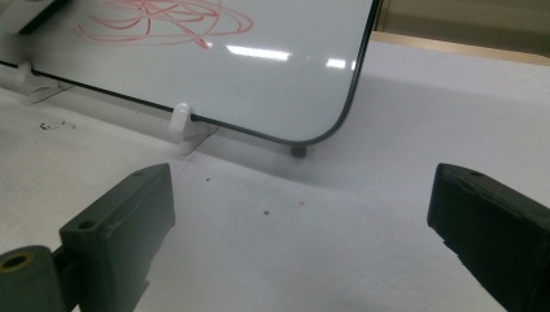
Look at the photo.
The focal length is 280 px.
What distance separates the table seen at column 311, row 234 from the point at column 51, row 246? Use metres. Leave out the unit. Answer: 0.135
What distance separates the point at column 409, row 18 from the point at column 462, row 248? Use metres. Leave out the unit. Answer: 1.270
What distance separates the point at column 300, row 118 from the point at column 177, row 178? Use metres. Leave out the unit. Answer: 0.086
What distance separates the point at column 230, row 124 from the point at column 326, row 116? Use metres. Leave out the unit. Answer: 0.059
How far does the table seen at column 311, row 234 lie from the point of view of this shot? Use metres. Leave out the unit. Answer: 0.149
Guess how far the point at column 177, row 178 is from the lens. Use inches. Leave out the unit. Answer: 7.0
